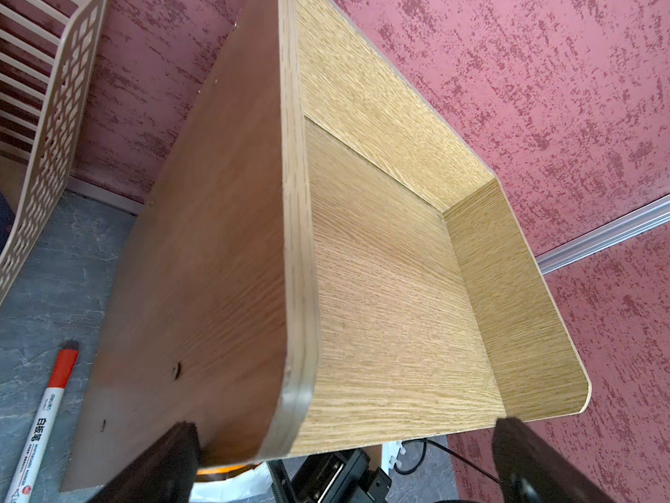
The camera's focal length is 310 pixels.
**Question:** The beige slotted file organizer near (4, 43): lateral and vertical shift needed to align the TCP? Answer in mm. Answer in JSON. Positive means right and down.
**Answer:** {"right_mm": -317, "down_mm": -126}

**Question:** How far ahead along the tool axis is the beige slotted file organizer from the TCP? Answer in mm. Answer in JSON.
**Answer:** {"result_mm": 279}

